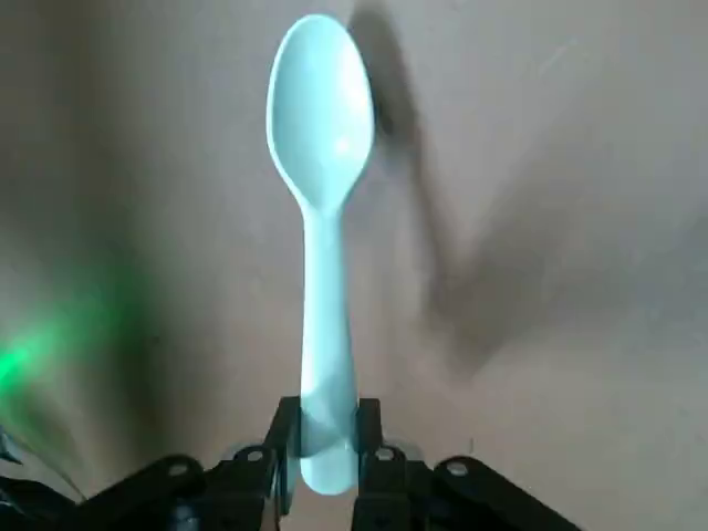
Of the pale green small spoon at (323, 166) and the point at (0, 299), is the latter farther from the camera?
yes
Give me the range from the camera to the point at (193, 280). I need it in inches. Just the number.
9.2
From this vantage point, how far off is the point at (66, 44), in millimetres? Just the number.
181
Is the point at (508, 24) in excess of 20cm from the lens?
no
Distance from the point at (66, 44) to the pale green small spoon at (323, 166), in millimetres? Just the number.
140
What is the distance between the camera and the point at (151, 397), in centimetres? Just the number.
33.3
